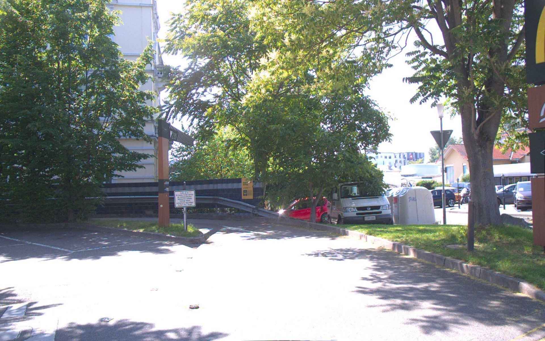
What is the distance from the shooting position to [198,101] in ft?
66.0

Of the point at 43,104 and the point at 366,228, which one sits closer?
the point at 366,228

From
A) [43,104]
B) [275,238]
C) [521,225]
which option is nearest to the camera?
[521,225]

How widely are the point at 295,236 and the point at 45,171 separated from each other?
33.1 feet

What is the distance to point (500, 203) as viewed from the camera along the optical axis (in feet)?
31.7

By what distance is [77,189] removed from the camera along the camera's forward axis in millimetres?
16652

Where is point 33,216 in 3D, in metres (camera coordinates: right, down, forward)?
(-8.74, 1.68, 16.45)

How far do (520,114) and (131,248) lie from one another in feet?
31.1

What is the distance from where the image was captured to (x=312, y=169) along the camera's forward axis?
16.1m

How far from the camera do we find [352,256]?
9.26 m

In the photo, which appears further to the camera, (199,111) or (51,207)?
(199,111)

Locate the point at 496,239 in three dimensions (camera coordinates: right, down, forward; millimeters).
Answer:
(4313, 1343, 8990)

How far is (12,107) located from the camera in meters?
14.2

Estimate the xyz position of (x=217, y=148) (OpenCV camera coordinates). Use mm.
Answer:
(-3288, -1009, 25275)

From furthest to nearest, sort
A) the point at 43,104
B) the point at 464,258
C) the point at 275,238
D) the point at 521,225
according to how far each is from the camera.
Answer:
the point at 43,104 > the point at 275,238 > the point at 521,225 > the point at 464,258

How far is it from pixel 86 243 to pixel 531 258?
10.8 metres

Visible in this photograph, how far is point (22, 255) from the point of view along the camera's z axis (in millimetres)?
11066

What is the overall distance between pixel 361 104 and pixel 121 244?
10.3 m

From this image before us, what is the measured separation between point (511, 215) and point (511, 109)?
2.51m

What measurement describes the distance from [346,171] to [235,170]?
39.0ft

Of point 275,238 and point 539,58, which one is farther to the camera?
point 275,238

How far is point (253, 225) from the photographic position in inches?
646

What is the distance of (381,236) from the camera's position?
1095 centimetres
